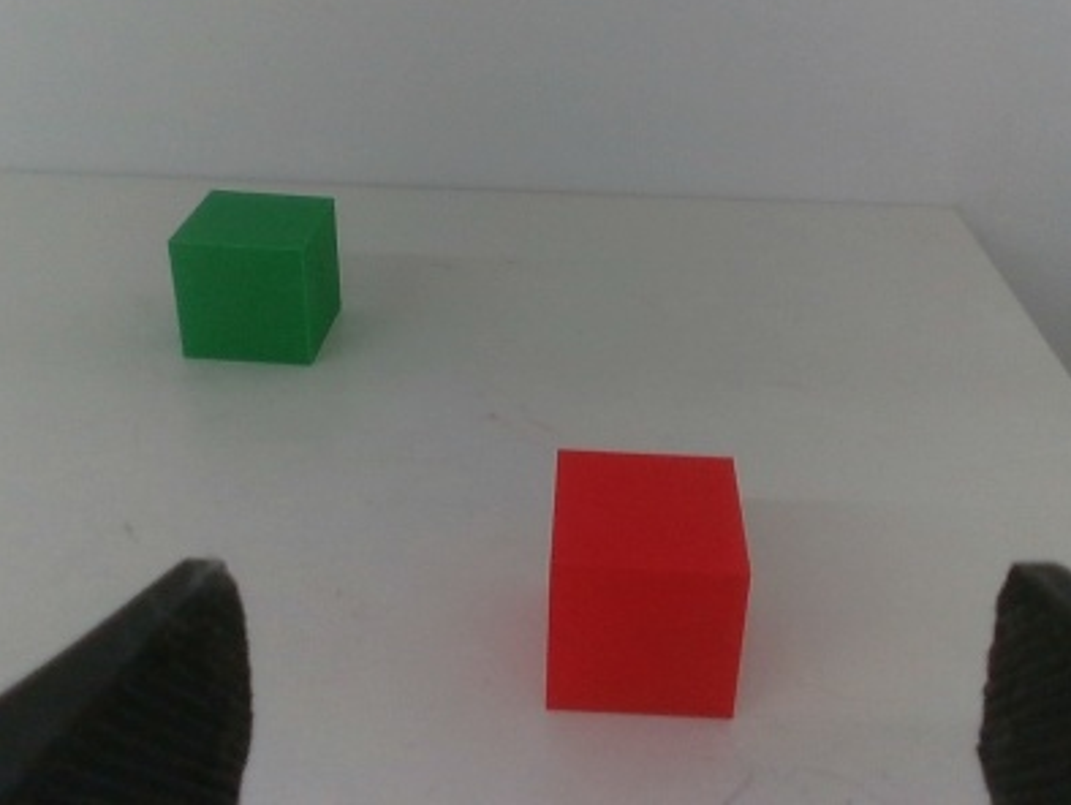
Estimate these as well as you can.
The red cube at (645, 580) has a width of 2 inches.
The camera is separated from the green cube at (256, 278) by 18 inches.
